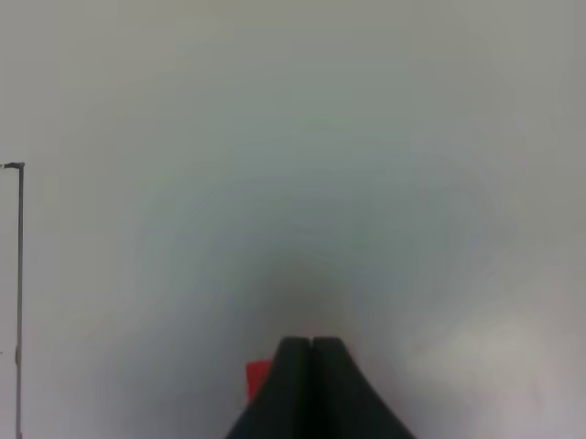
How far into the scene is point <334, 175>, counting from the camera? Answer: ~23.9cm
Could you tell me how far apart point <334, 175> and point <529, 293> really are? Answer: ~9.1cm
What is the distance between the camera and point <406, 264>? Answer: ~23.1cm
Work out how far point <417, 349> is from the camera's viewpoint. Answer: ~22.6cm
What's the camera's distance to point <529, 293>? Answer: ~22.1cm
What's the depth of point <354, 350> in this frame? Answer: ~23.0cm
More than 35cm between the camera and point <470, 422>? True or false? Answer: false
